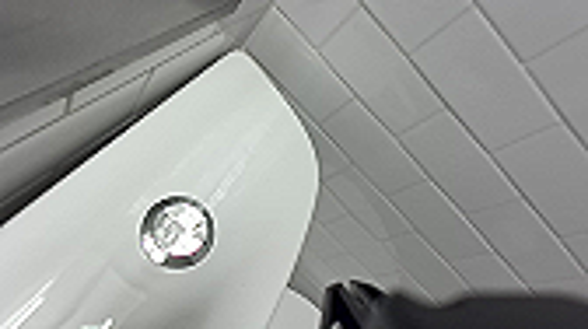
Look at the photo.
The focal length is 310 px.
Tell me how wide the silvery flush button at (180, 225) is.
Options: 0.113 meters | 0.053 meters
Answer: 0.053 meters
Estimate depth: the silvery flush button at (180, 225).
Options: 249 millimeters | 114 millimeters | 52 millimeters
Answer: 249 millimeters
